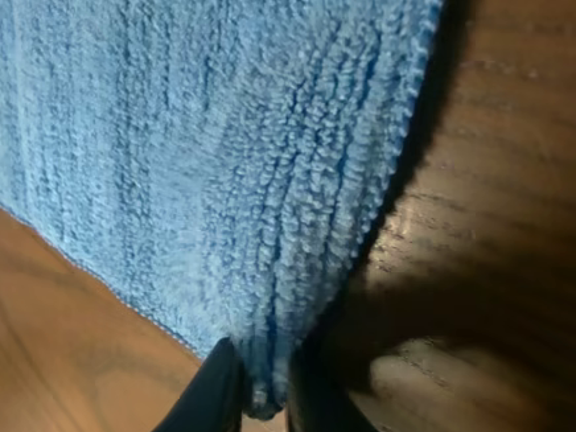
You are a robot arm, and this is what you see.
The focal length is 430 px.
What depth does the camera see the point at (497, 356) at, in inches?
2.9 inches
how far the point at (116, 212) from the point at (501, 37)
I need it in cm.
10.8 centimeters
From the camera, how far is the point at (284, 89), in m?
0.085 meters
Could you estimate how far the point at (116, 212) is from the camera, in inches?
5.0 inches
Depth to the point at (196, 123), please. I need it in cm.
10.1 centimeters
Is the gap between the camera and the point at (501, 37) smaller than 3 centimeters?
No
